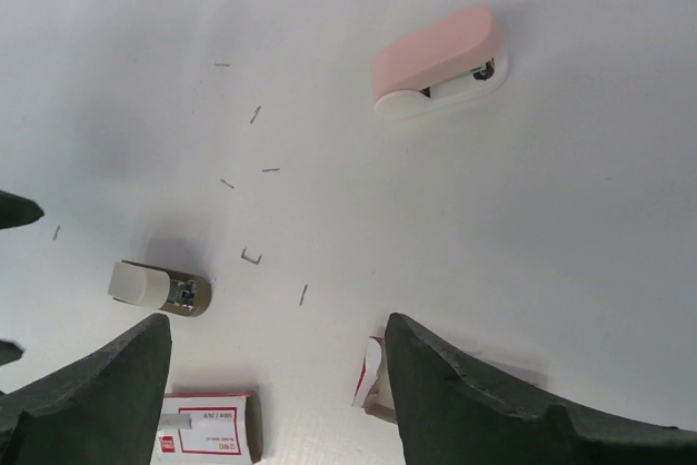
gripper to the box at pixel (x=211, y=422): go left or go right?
Left
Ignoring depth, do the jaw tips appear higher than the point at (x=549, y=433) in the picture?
Yes
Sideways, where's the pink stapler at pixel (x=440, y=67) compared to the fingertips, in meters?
Right by 0.075 meters
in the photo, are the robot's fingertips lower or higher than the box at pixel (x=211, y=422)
Higher
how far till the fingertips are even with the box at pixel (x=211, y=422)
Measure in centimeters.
Approx. 2.1 centimeters
